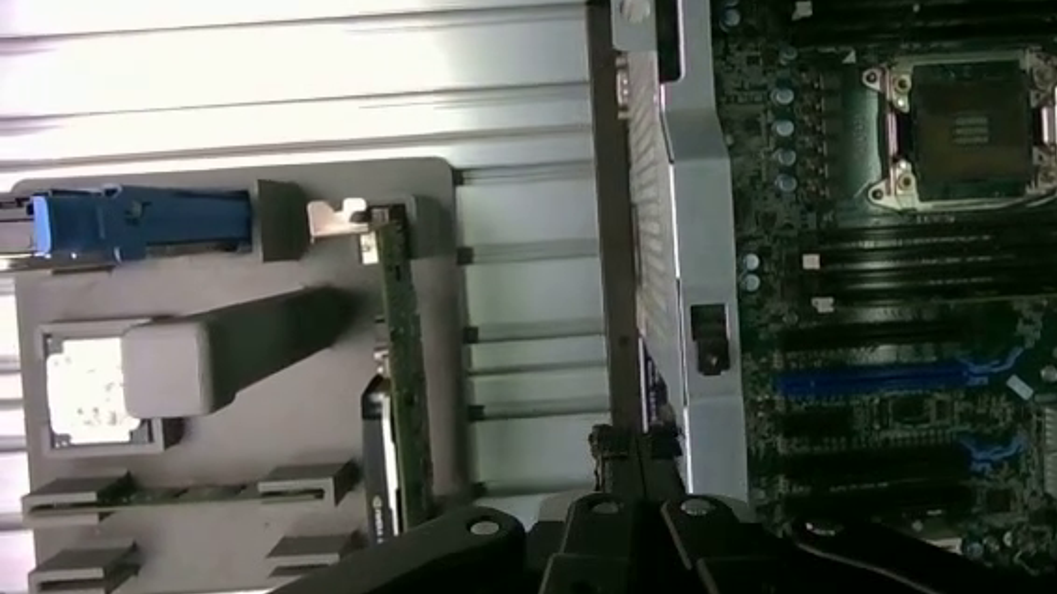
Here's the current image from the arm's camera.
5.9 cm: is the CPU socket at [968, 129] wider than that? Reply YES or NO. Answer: YES
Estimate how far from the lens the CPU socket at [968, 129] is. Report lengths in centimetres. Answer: The camera is 35.1 cm from the CPU socket at [968, 129].
